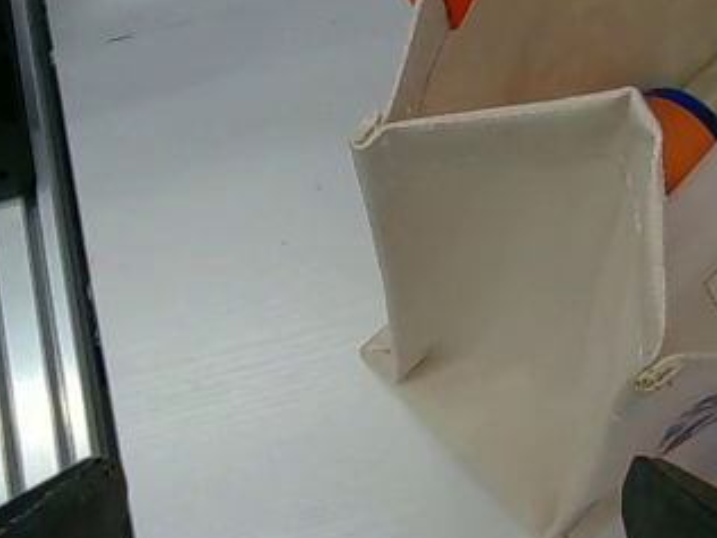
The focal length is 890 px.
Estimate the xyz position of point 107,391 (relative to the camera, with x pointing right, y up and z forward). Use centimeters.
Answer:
(-13.7, -6.8, 48.6)

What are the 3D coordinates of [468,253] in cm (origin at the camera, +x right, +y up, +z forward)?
(3.6, 0.5, 28.9)

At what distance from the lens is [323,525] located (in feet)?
1.442

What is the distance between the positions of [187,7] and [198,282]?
6.95 inches

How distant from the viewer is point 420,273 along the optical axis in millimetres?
303

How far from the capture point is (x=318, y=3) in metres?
0.546

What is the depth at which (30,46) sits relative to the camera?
559 millimetres

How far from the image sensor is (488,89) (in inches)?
12.57

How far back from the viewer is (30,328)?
0.498 meters

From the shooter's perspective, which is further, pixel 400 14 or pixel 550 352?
pixel 400 14

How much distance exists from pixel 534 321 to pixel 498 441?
104 millimetres

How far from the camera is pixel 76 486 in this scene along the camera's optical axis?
5.08 inches

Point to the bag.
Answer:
[520,264]

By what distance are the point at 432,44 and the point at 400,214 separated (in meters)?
0.046

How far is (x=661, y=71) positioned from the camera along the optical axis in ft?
1.504

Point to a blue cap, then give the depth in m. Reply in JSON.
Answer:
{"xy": [684, 135], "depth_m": 0.432}

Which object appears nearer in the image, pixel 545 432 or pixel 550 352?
pixel 550 352

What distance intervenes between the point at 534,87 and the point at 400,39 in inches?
6.77

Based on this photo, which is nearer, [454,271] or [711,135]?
[454,271]
